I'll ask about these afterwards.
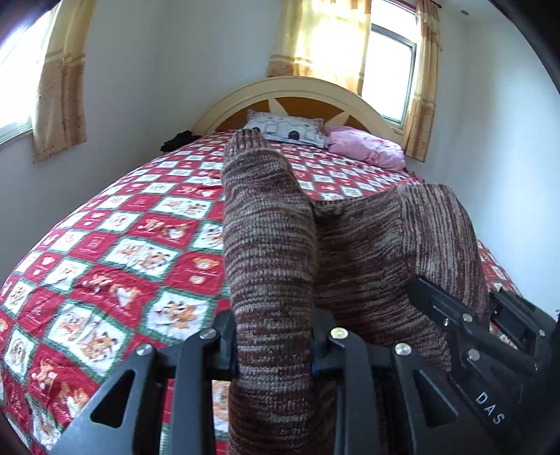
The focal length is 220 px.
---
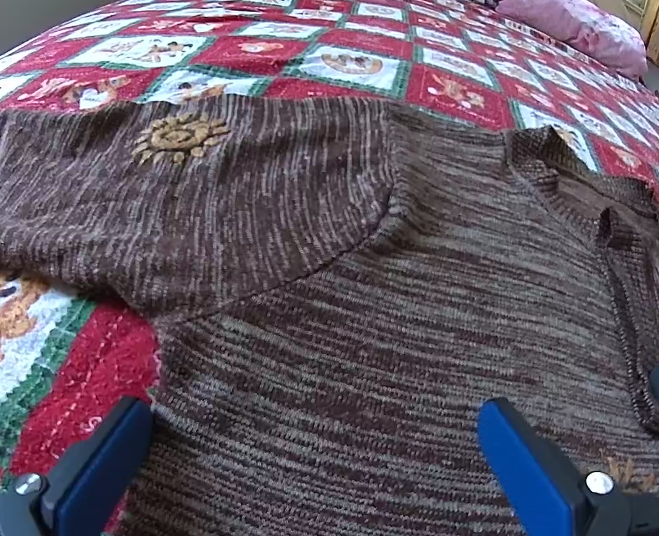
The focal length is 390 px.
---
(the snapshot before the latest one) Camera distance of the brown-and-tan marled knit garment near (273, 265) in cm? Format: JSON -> {"value_cm": 9.2}
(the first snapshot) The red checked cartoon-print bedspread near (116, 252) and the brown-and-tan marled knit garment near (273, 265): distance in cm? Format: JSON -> {"value_cm": 37.7}
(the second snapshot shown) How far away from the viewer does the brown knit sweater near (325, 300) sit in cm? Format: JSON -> {"value_cm": 13.5}
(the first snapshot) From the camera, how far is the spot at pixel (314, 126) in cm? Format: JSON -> {"value_cm": 139.7}
